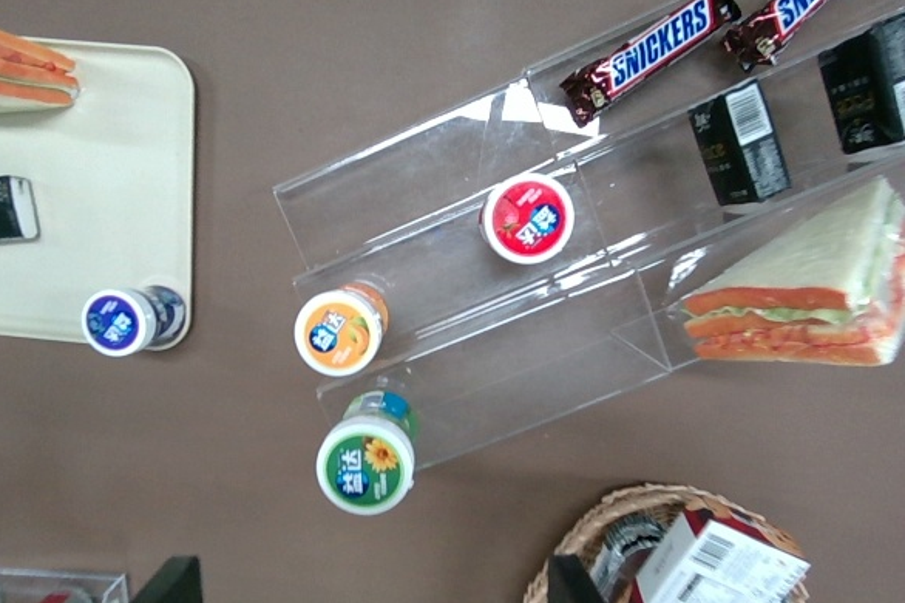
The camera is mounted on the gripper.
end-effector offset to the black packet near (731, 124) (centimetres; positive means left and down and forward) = -20.6, -17.1, 24.2
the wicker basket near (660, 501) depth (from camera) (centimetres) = 50.8
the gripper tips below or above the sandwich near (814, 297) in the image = below
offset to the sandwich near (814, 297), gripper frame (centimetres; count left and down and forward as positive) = -20.6, -6.4, 14.9
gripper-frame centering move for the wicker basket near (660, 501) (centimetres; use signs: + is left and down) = -21.6, 11.5
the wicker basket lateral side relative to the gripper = right
